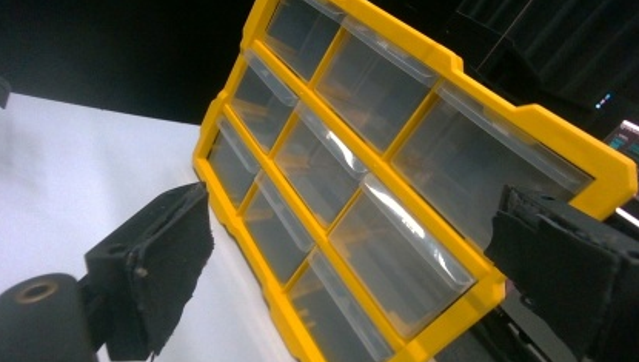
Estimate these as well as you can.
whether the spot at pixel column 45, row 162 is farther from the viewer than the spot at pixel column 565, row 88 No
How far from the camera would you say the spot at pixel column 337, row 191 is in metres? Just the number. 0.327
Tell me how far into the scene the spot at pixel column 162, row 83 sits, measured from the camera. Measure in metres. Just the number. 0.572
